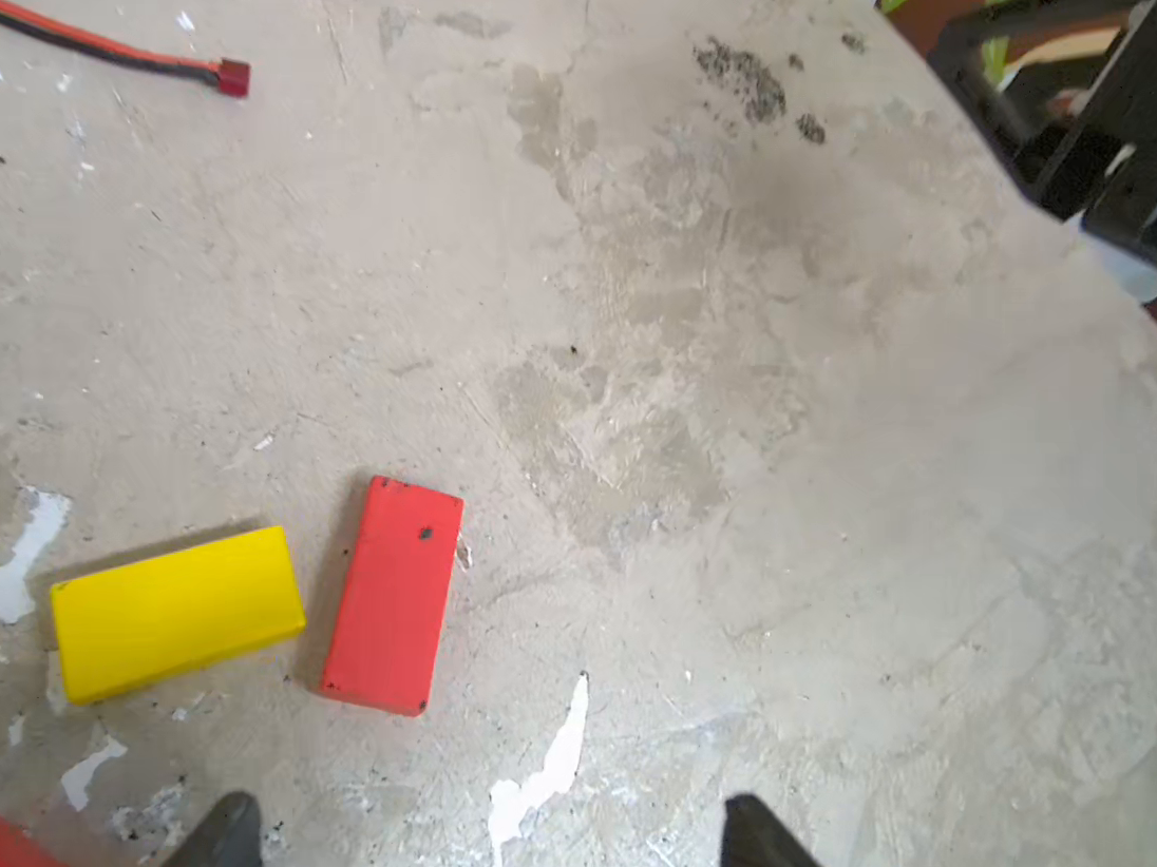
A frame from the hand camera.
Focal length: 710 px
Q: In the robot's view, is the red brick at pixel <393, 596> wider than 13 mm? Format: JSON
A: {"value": true}
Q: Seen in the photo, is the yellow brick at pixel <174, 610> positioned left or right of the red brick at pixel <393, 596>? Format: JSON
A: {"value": "left"}
